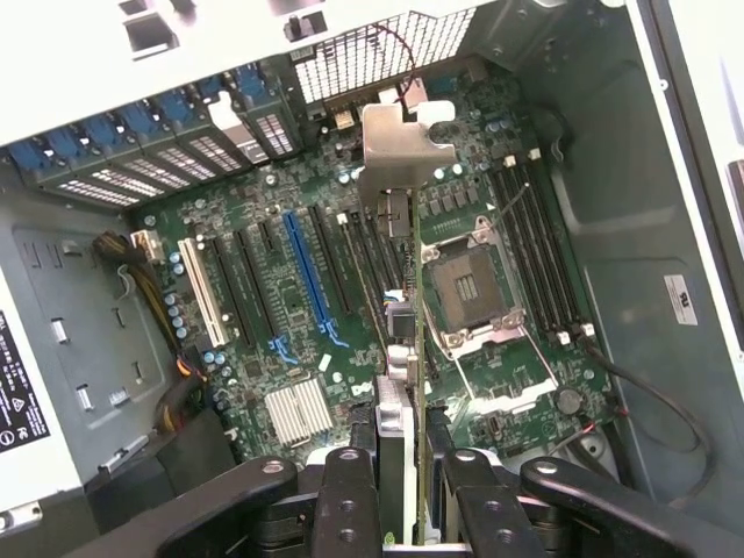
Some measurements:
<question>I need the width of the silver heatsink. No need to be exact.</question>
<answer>4 centimetres.</answer>
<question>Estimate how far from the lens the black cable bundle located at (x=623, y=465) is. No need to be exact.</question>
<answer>39 centimetres.</answer>
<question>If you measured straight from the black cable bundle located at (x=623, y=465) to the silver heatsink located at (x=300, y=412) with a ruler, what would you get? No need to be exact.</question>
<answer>28 centimetres.</answer>
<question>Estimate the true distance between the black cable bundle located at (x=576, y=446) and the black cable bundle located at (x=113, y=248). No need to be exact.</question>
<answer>39 centimetres.</answer>
